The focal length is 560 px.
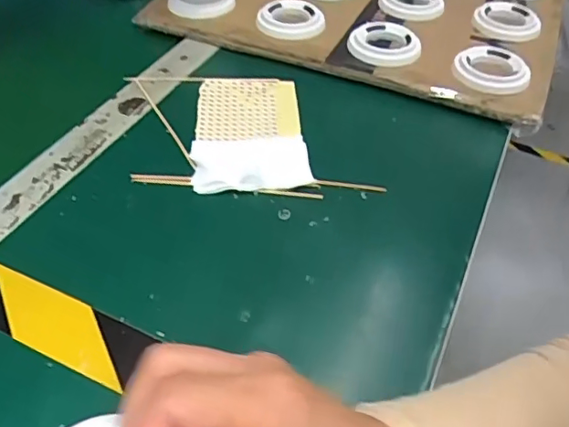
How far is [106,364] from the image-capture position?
0.325 metres

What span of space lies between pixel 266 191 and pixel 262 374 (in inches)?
9.34

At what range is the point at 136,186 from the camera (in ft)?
1.427

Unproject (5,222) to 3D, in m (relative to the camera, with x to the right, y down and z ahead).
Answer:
(-0.202, 0.007, 0.403)

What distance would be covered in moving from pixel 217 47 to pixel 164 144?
17.1 centimetres

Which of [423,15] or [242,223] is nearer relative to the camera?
[242,223]

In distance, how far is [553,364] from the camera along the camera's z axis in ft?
0.971

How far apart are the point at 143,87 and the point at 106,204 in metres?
0.164

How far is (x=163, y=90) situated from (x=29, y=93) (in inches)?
13.29

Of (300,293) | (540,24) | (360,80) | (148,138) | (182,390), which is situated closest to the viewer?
(182,390)

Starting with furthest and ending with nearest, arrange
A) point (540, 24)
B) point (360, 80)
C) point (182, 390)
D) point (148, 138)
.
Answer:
point (540, 24) → point (360, 80) → point (148, 138) → point (182, 390)

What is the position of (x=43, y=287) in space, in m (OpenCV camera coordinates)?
(-0.157, 0.048, 0.362)

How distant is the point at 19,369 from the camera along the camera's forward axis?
12.75 inches

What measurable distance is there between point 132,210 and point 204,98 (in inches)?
5.78

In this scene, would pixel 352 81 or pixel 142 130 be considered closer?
pixel 142 130

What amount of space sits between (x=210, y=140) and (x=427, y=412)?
0.298 meters

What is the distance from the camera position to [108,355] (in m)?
0.329

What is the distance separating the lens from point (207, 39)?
608mm

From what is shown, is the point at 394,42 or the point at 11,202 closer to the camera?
the point at 11,202

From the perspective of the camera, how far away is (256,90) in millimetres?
535

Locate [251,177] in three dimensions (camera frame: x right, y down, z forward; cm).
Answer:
(-2.5, -2.7, 42.8)

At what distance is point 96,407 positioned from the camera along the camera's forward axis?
12.13 inches

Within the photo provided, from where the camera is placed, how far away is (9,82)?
2.517 feet
